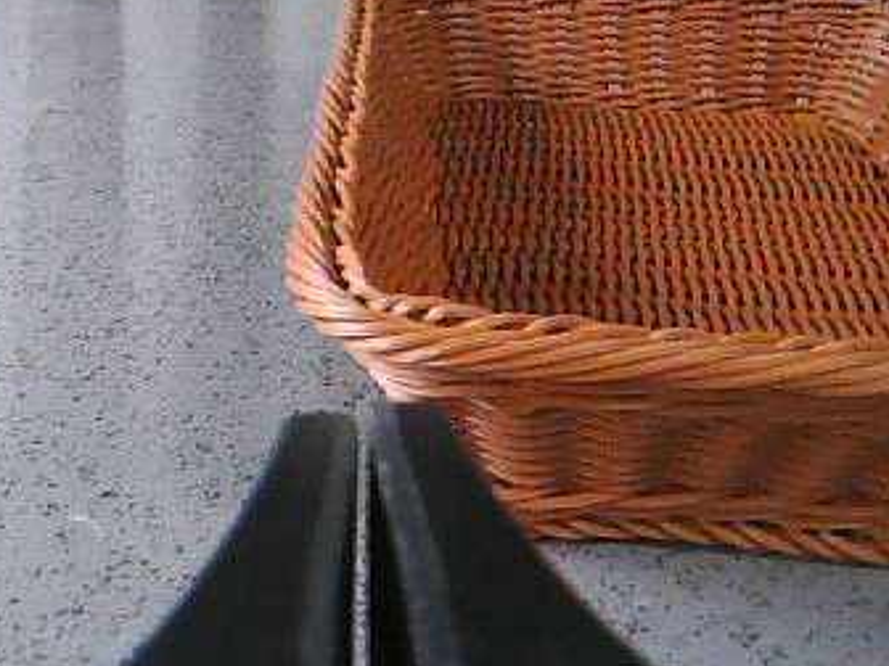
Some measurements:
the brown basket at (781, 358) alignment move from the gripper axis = Right 8.1 centimeters / down 5.5 centimeters.
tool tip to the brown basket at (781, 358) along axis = 13.4 centimeters.
